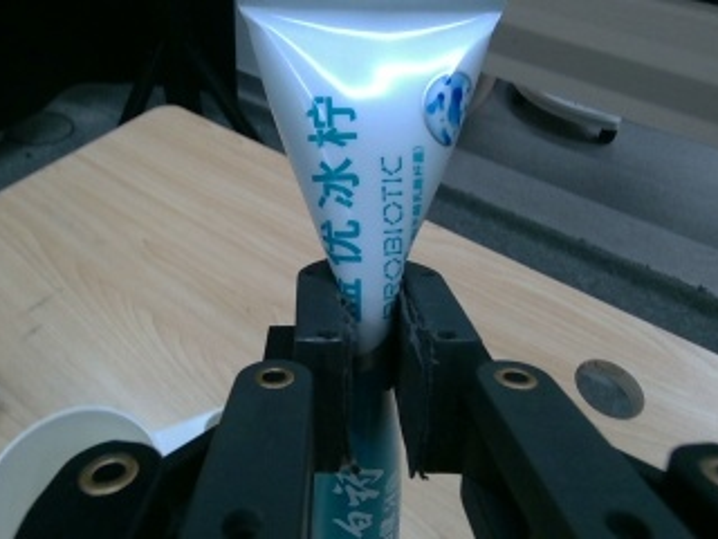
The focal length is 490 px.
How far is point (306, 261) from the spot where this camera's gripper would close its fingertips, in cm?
32.2

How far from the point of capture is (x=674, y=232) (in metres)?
1.470

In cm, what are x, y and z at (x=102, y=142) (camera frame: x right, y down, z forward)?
(-28.4, -14.0, 51.6)

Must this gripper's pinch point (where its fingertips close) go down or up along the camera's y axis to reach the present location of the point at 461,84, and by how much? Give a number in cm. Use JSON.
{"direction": "up", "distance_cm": 3.7}

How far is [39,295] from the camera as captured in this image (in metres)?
0.371

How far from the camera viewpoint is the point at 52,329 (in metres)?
0.352

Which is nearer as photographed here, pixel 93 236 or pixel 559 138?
pixel 93 236

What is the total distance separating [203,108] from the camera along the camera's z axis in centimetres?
159.0

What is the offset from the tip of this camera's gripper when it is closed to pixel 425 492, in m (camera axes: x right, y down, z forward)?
(0.041, 0.132, 0.196)

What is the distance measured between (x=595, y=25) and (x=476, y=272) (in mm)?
1001

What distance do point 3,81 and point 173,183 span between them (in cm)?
117.1

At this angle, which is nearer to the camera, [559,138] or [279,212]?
[279,212]

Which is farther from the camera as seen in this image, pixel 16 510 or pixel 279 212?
pixel 279 212

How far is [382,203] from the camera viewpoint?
81 mm

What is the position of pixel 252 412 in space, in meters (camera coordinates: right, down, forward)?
(-0.014, 0.019, 0.063)

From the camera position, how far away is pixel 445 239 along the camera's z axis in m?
0.470

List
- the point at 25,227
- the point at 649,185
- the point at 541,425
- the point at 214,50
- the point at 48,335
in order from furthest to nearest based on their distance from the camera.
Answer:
1. the point at 649,185
2. the point at 214,50
3. the point at 25,227
4. the point at 48,335
5. the point at 541,425

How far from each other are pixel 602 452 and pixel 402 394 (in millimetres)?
39

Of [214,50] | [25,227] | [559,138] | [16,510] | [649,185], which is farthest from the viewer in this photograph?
[559,138]

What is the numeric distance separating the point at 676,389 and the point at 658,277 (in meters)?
1.137

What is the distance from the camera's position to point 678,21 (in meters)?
1.082

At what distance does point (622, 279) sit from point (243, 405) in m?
1.474

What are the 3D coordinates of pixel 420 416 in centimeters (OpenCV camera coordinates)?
(1.0, 2.4, 8.1)

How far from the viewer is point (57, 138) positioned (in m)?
1.486

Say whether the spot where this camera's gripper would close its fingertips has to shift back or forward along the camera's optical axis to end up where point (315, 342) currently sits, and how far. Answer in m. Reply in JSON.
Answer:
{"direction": "back", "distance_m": 0.036}

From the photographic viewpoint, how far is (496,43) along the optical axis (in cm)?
127.5

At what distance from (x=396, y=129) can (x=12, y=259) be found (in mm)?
439
